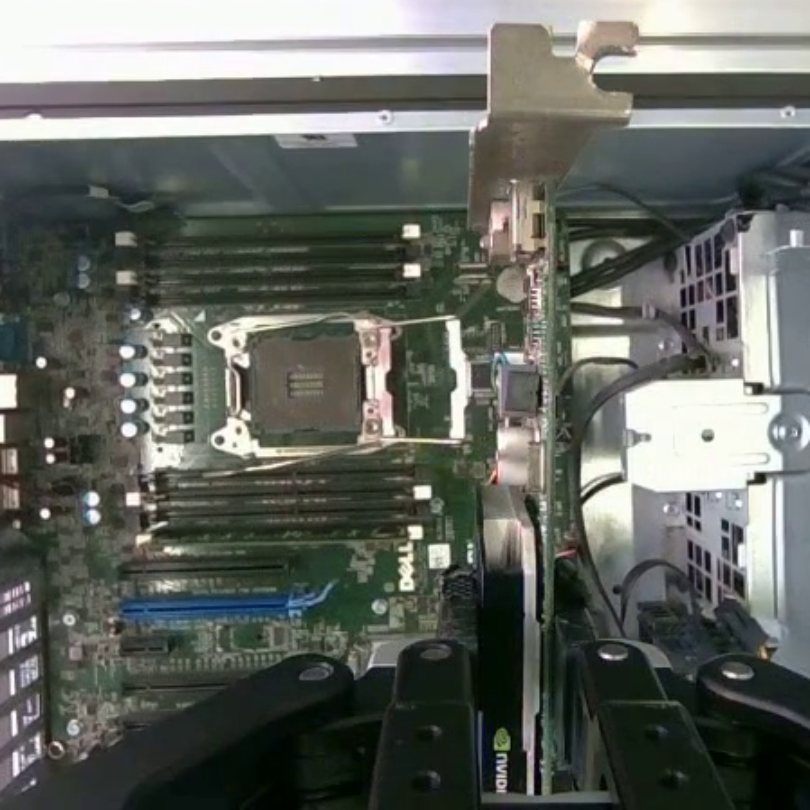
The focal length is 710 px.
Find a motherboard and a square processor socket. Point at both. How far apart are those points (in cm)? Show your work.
Motherboard: at (257, 414), depth ≈ 37.8 cm
Square processor socket: at (305, 377), depth ≈ 37.9 cm
Offset across the image ≈ 3.2 cm
Depth offset = 37.9 - 37.8 = 0.1 cm
Straight-line distance = sqrt(offset across the image^2 + depth offset^2) = sqrt(3.2^2 + 0.1^2) = 3.2 cm
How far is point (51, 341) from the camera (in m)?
0.376
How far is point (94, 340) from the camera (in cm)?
37.7
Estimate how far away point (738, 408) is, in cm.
30.8
